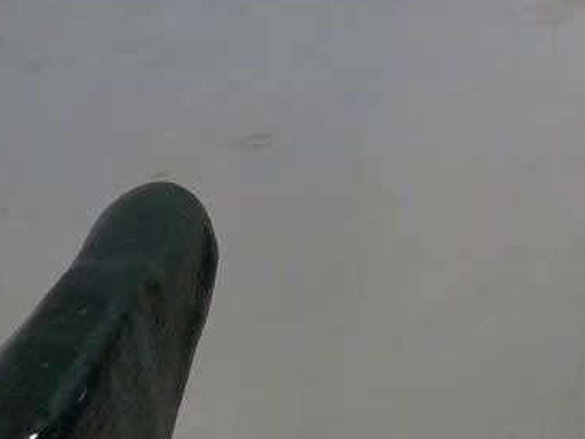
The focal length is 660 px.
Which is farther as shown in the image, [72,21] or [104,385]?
[72,21]

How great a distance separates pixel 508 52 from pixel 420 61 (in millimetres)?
80

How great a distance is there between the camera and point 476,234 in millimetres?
623

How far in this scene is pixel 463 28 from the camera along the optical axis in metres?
0.493

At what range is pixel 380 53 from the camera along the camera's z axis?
487 mm

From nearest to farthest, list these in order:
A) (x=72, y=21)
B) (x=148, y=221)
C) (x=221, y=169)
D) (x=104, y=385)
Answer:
(x=104, y=385)
(x=148, y=221)
(x=72, y=21)
(x=221, y=169)

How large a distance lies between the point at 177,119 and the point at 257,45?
7.7 cm

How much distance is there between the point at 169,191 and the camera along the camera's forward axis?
10.2 centimetres

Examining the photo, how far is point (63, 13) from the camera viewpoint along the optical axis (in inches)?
16.46

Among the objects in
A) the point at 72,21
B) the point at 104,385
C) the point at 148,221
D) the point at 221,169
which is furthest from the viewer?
the point at 221,169

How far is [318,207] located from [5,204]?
0.231m

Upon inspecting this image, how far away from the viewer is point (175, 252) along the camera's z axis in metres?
0.086

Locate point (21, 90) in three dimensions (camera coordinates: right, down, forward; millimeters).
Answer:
(-171, -83, 438)

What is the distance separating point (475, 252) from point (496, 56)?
20.6 centimetres

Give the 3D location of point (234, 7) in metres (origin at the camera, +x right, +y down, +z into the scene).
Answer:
(-0.038, -0.142, 0.442)

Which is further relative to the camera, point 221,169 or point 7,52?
point 221,169

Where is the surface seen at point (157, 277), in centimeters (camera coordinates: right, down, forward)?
(-1.5, 0.7, 7.8)

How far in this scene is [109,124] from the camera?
0.465 m

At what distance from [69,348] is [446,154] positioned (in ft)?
1.706

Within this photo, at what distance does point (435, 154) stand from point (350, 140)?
0.272ft

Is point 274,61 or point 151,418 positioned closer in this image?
point 151,418

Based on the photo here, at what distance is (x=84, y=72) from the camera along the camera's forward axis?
17.38 inches

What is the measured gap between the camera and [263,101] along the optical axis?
485 millimetres
